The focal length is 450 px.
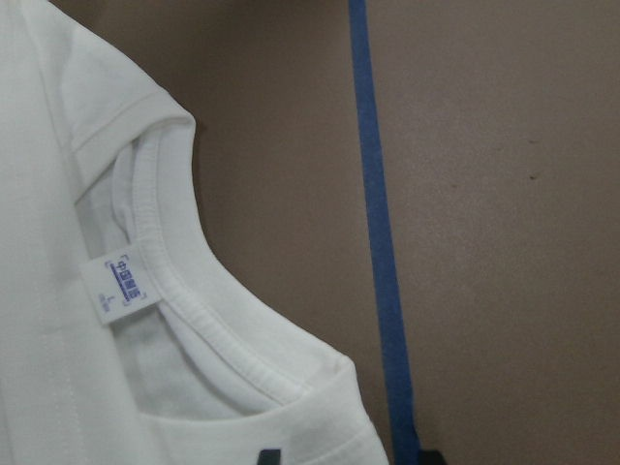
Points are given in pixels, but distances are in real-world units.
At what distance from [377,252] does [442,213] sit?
0.036 metres

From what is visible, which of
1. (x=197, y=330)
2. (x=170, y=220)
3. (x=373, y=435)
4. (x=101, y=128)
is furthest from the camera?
(x=101, y=128)

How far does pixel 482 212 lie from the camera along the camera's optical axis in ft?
0.667

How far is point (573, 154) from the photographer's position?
0.707 ft

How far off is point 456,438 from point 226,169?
0.501 ft

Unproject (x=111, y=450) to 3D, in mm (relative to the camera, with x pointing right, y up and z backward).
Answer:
(-69, -76, -154)

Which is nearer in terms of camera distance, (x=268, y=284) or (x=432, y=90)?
(x=268, y=284)

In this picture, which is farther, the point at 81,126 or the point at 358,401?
the point at 81,126

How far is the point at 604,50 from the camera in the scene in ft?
0.802

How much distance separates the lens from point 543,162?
21.4cm

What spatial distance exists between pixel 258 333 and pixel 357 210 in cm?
7.1

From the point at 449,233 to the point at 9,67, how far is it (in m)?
0.247

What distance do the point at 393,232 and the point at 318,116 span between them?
2.94 inches

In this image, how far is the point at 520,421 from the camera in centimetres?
16.4

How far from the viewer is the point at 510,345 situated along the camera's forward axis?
17.7 cm

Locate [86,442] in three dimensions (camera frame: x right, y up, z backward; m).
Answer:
(-0.078, -0.073, -0.155)

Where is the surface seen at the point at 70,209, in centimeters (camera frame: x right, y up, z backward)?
(-10.9, 1.0, -20.2)

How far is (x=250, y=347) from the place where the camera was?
0.178 metres

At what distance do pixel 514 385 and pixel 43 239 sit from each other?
20.2 cm

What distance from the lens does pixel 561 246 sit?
0.639ft

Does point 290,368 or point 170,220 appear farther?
point 170,220

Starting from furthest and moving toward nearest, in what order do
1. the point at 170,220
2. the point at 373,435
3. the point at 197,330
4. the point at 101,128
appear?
the point at 101,128
the point at 170,220
the point at 197,330
the point at 373,435

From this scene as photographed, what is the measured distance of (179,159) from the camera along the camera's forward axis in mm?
220
